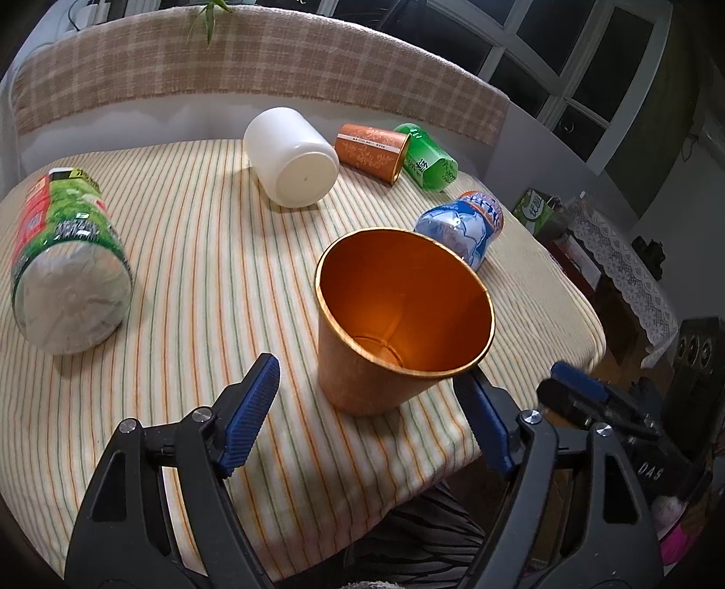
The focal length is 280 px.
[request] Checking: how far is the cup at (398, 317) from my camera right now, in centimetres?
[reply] 15.3 cm
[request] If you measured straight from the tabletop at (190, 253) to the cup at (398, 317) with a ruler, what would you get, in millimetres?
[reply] 154 mm
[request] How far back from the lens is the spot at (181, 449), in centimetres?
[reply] 5.4 cm
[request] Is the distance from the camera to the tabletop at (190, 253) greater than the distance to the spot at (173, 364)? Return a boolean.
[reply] true
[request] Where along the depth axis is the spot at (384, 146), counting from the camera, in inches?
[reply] 11.8 in
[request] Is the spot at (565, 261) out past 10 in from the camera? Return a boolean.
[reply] true
